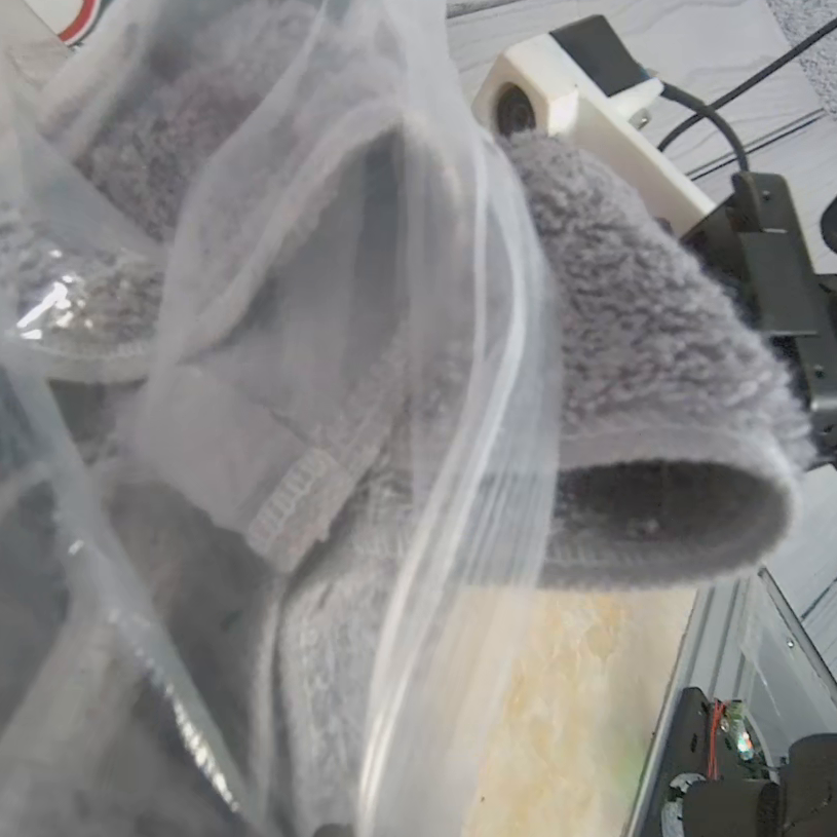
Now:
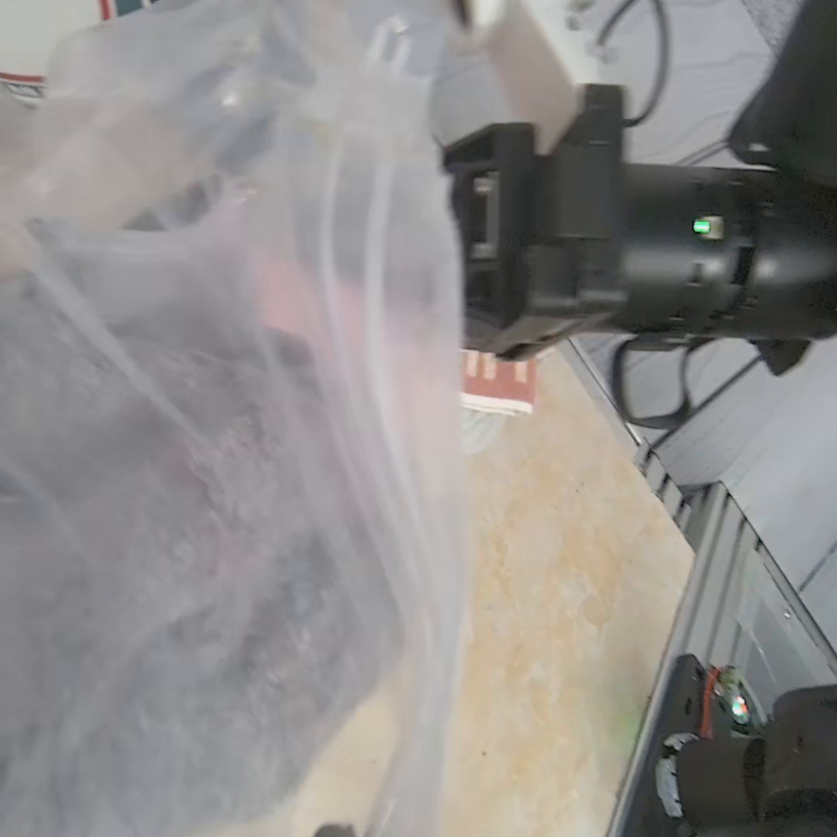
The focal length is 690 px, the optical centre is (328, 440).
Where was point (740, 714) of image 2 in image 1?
[745, 750]
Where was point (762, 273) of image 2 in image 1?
moved
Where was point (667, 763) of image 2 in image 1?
[672, 806]
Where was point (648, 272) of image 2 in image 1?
moved
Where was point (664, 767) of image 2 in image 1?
[670, 811]
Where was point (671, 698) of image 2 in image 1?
[676, 735]
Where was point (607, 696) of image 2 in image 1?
[611, 734]
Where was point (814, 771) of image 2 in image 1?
out of view
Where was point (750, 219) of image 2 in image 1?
moved
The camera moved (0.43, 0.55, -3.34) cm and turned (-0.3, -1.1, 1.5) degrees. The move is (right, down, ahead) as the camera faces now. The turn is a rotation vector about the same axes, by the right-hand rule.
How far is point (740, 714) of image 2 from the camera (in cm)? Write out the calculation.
In image 1: (745, 750)
Lens distortion: small, but non-square pixels can throw off triangulation
Estimated depth ≈ 57.7 cm
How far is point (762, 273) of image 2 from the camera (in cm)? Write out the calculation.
In image 1: it moved, so can't triangulate
Estimated depth ≈ 22.8 cm
